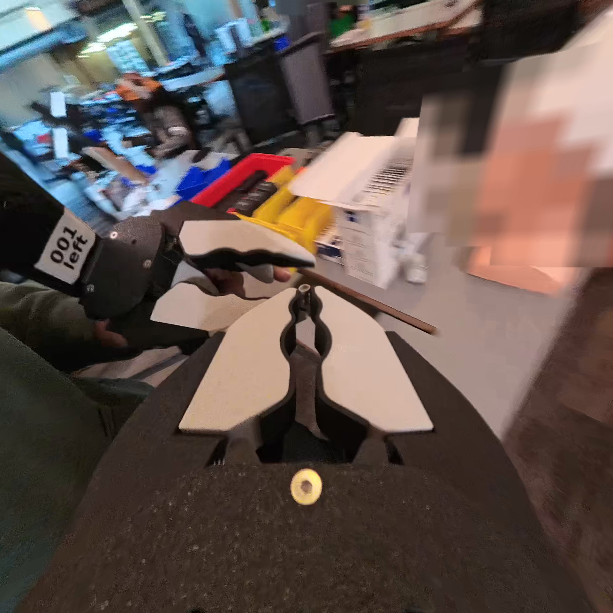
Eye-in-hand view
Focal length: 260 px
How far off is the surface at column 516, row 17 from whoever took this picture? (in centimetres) Approximately 130.9cm.
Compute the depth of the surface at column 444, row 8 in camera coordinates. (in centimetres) Approximately 197.2cm.
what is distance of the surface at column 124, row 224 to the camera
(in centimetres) Approximately 17.5cm.
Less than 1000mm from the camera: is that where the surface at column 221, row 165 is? No.
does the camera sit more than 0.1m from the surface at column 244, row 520 No.
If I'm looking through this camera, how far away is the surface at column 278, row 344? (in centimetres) Approximately 9.0cm.
